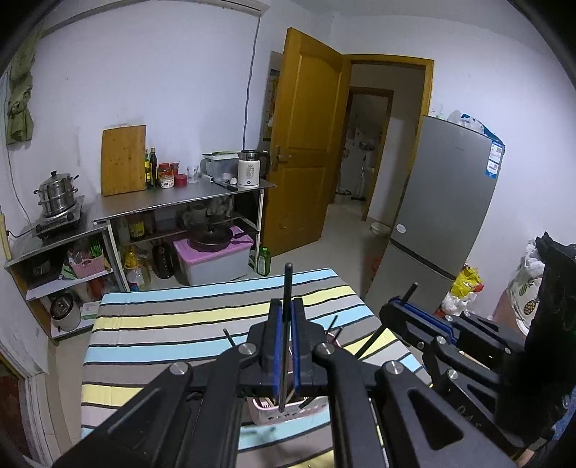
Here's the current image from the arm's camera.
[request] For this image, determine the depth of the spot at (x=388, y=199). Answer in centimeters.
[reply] 273.0
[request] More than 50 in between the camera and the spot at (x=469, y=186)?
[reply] no
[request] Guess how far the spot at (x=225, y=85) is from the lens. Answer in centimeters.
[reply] 127.5
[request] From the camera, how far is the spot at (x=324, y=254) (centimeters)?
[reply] 214.6
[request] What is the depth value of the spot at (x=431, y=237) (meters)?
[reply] 1.010
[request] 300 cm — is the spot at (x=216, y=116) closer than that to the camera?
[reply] yes
